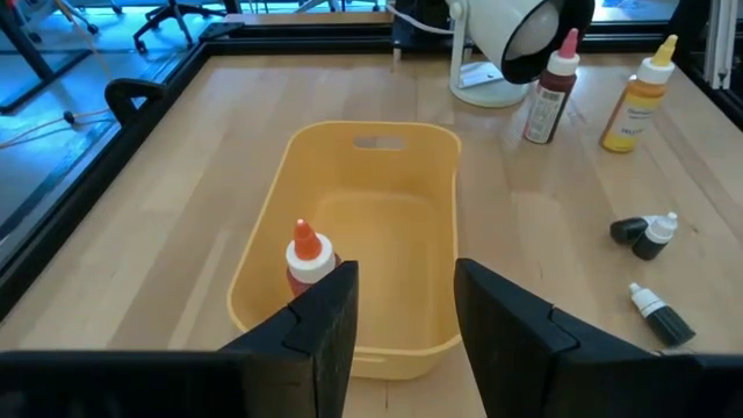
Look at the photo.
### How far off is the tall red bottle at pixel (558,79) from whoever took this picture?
38.2 cm

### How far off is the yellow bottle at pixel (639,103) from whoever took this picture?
37.8 cm

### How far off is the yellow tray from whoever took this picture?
38.8 cm

